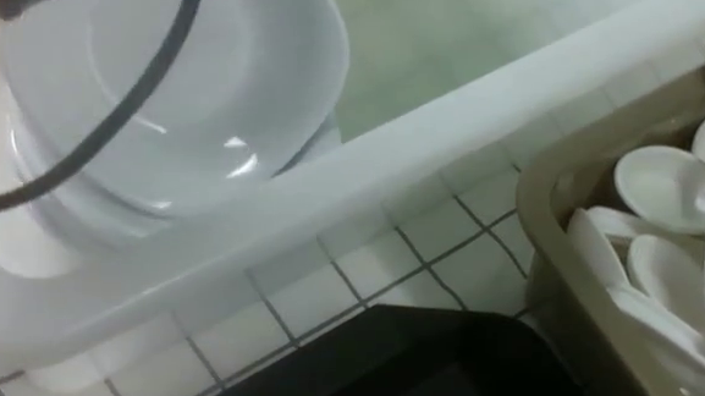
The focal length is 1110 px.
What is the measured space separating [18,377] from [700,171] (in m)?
0.318

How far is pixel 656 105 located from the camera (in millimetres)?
508

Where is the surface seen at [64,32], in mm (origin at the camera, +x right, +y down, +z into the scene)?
(-107, -61, 436)

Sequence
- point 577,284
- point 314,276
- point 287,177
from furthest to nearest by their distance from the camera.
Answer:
point 314,276, point 577,284, point 287,177

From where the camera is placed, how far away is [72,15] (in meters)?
0.439

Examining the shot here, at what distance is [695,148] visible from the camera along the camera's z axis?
0.513 metres

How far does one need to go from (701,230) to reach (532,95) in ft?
0.402

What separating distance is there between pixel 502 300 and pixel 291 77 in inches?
6.79

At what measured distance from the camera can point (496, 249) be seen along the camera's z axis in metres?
0.566

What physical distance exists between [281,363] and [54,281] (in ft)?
0.470

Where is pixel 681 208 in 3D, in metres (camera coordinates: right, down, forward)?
(0.152, 0.004, 0.502)

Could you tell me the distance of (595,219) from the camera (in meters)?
0.502

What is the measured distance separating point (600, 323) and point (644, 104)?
4.50 inches

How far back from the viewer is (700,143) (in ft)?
1.679

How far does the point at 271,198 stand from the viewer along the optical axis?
1.269ft

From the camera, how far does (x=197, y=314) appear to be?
0.495 m

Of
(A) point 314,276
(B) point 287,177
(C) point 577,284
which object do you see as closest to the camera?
(B) point 287,177

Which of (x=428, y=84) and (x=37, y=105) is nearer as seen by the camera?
(x=37, y=105)

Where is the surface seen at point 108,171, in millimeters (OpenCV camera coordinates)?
(-91, -9, 431)

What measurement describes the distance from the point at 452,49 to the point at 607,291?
20.7cm

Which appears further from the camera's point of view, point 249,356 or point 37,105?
point 249,356

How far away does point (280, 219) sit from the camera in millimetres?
385
